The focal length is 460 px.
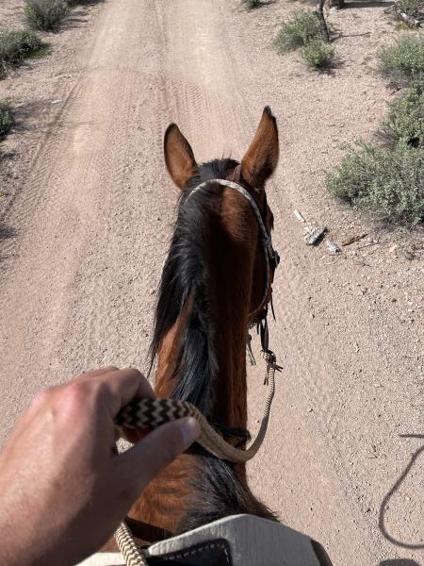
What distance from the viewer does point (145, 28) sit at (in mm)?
10844

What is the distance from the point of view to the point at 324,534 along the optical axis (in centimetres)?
318

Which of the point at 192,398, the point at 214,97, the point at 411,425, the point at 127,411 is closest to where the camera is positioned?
the point at 127,411

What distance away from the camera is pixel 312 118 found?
23.1 ft

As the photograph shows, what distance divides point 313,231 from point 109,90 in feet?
17.6

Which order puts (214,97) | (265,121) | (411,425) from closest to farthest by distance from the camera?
(265,121) → (411,425) → (214,97)

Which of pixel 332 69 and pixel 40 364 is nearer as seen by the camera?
pixel 40 364

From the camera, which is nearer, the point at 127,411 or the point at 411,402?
the point at 127,411

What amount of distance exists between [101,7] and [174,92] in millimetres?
6105

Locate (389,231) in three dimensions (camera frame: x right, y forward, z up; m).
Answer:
(1.95, 5.03, 0.57)

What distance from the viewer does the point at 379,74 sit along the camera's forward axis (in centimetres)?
760

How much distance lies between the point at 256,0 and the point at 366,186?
7897 millimetres

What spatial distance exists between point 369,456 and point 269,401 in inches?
52.8

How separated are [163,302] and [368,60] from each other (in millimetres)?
8118

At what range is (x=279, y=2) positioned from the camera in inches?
436

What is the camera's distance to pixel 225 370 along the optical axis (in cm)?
172

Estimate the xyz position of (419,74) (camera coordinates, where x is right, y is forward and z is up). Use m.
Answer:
(2.96, 6.52, 2.98)

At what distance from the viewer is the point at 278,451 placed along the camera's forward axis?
142 inches

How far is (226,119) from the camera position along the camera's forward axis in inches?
287

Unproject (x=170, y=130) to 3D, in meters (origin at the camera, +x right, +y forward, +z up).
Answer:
(-0.22, 2.43, 0.81)

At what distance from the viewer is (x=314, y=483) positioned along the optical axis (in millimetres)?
3412

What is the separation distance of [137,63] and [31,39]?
8.60 ft

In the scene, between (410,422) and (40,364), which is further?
(40,364)
